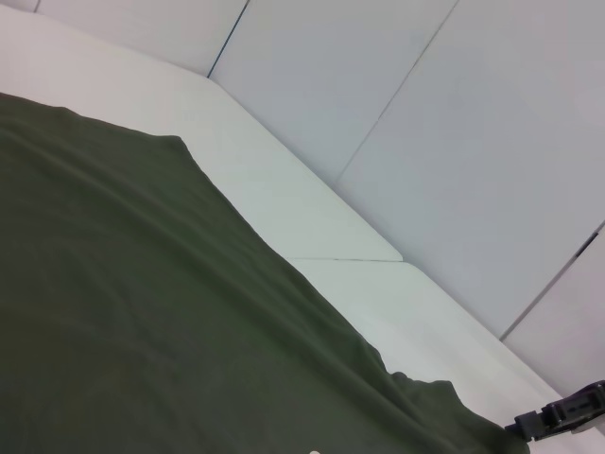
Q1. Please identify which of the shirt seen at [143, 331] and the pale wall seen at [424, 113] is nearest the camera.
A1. the shirt

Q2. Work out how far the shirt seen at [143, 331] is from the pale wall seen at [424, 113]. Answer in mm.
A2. 639mm

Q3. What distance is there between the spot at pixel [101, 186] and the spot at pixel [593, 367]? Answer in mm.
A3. 646mm

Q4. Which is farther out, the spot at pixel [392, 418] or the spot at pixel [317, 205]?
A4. the spot at pixel [317, 205]

